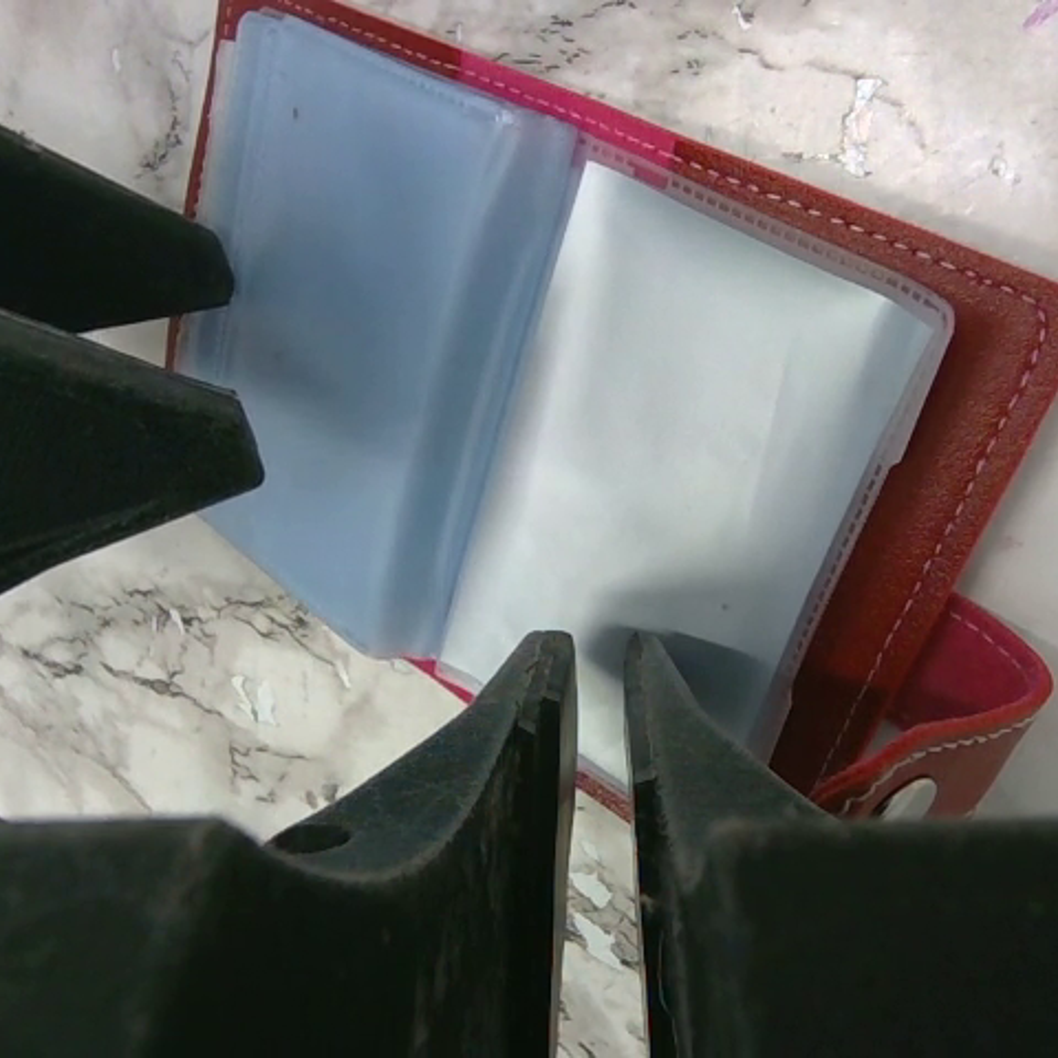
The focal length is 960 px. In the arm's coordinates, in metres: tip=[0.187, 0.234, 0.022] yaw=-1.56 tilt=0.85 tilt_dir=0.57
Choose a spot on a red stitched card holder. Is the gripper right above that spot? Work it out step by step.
Red stitched card holder: at (920, 682)
Spot straight below the gripper: (632, 639)
Error right in the image ≈ 0.048 m
Error up in the image ≈ 0.002 m
Image right, in the arm's axes = (cos(yaw), sin(yaw)) = (cos(-1.56), sin(-1.56)) = (0.011, -1.000)
Image up, in the arm's axes = (-sin(yaw), cos(yaw)) = (1.000, 0.011)
Move = error right × image right + error up × image up = 0.048 × (0.011, -1.000) + 0.002 × (1.000, 0.011) = (0.003, -0.048) m
Goal = tip + move = (0.187, 0.234) + (0.003, -0.048) = (0.190, 0.186) m
Length of the move = √(0.003² + (-0.048)²) = 0.048 m
Lined up (within 0.02 m)? 0.048 ≥ 0.02, so no
